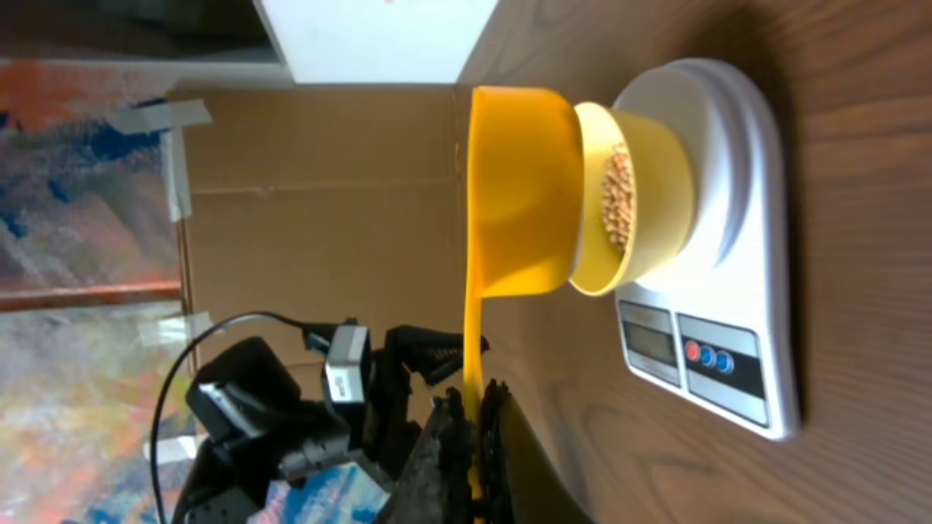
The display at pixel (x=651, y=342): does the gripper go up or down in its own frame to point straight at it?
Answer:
Down.
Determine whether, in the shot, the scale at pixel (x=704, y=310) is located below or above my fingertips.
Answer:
Above.
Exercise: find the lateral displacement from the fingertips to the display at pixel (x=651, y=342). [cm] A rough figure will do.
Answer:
14cm to the right.
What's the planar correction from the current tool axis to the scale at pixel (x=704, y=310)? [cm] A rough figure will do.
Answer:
15cm to the right and 8cm down.
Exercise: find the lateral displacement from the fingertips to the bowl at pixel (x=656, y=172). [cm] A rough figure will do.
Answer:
10cm to the right.
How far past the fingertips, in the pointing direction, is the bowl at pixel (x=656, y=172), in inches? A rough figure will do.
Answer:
7in forward.
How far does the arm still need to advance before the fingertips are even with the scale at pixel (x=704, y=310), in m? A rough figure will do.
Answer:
Approx. 0.18m.
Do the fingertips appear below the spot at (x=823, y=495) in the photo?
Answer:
No.
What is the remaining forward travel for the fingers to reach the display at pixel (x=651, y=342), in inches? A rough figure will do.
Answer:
9in.
